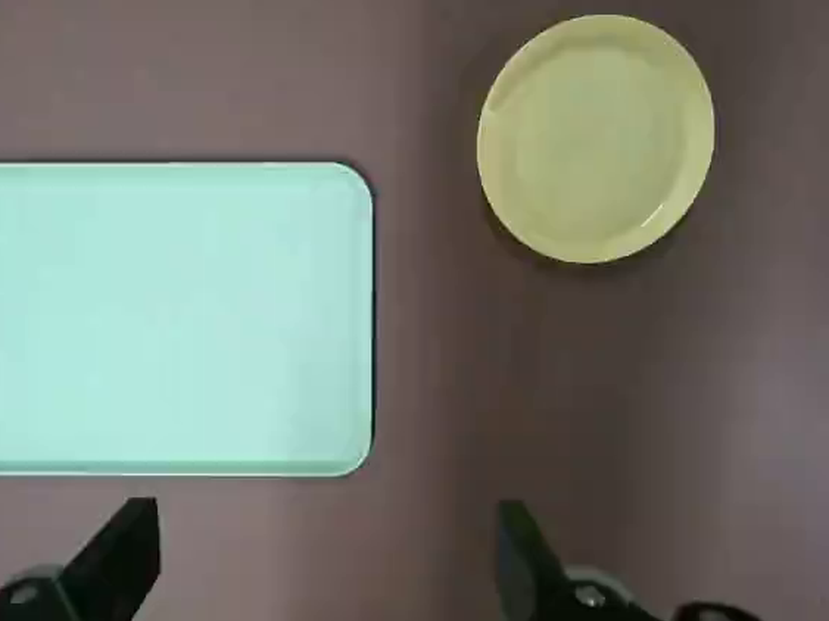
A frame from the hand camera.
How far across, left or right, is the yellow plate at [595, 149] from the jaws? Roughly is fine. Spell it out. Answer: nineteen centimetres to the right
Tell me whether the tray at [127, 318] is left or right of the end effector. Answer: left
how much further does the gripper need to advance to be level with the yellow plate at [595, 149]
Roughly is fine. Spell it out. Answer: thirty-two centimetres
